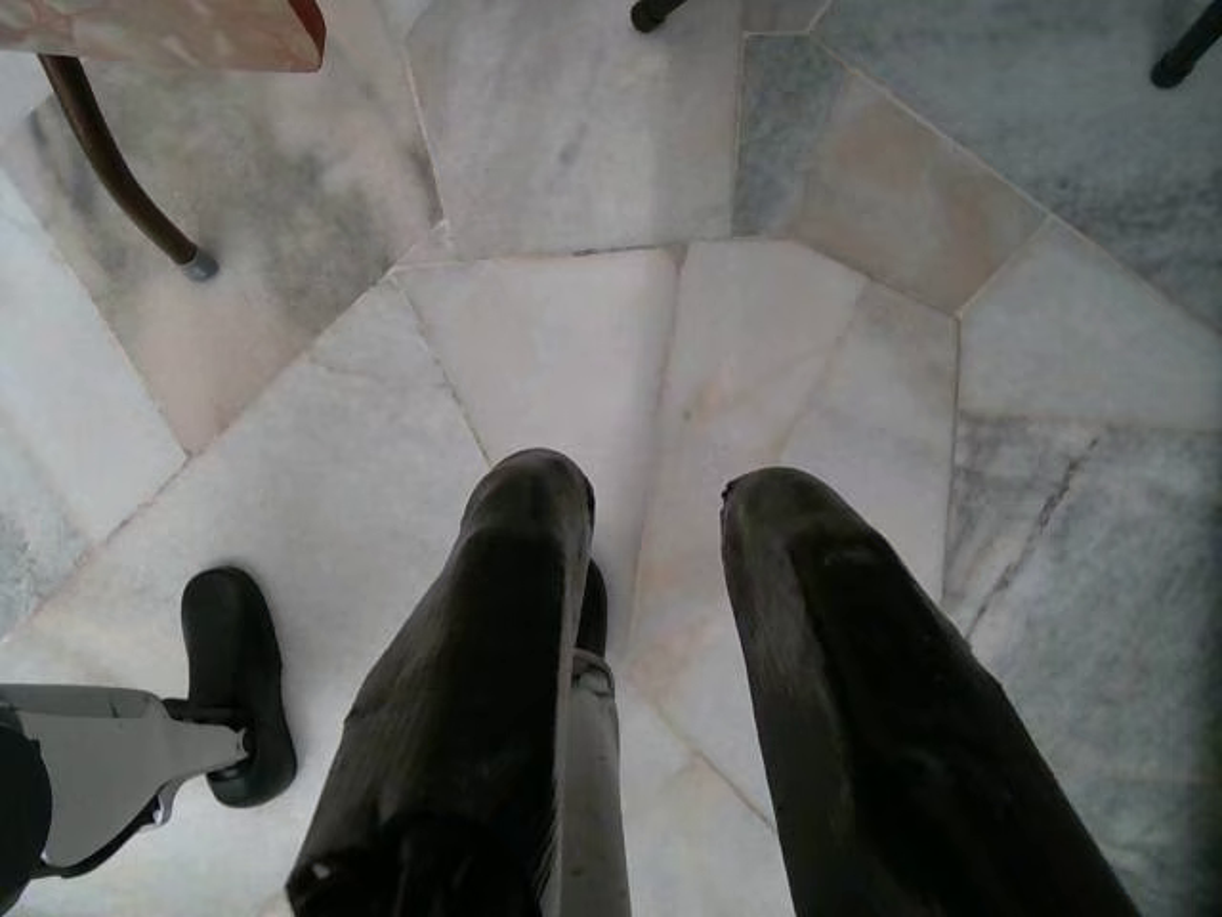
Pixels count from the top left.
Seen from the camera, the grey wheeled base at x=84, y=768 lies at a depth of 38.9 cm.
